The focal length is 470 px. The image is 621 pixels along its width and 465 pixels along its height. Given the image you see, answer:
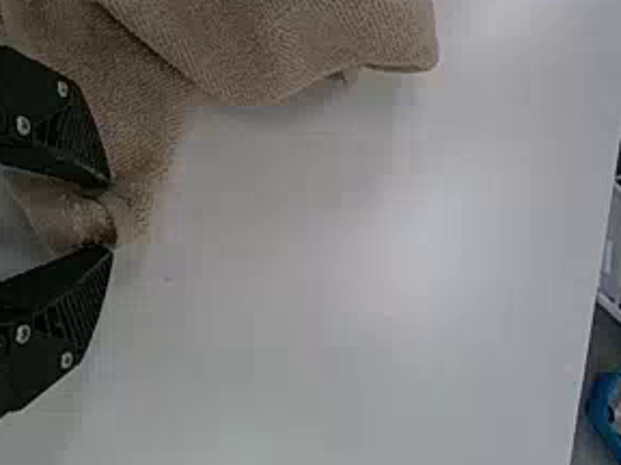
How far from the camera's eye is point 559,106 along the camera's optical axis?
425 millimetres

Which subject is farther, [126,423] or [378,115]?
[378,115]

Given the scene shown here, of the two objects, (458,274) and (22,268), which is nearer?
(22,268)

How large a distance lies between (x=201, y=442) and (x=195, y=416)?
11mm

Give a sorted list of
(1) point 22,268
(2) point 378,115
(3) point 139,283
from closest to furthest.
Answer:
1. (1) point 22,268
2. (3) point 139,283
3. (2) point 378,115

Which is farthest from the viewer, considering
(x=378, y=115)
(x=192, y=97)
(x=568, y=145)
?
(x=568, y=145)

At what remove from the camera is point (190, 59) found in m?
0.20

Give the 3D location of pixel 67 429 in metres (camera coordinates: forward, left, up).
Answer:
(0.172, 0.093, -0.076)

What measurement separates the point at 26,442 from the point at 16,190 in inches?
3.73

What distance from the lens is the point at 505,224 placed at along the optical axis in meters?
0.35

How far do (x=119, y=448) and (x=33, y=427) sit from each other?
34 millimetres

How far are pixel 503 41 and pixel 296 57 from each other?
271 mm

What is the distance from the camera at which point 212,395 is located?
0.21 m

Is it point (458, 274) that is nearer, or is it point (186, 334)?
point (186, 334)

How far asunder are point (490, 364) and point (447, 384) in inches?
1.60

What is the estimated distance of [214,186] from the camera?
0.23 m

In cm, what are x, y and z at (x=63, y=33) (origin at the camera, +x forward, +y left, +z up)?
(18.6, 10.4, 8.4)

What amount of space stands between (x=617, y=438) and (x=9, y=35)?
2.09 metres

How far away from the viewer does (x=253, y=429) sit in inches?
8.38

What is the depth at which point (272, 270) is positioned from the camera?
235mm

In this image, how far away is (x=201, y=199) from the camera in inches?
8.74

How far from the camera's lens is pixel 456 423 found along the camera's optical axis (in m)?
0.28

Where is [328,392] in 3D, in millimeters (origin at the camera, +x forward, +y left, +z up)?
(238, -9, -81)
